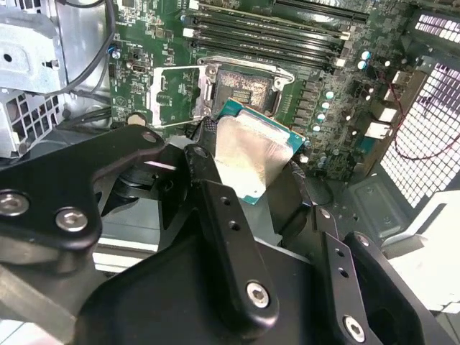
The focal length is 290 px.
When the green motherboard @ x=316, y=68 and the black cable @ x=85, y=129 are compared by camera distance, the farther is the black cable.
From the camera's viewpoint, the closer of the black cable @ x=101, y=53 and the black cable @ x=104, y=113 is the black cable @ x=101, y=53.
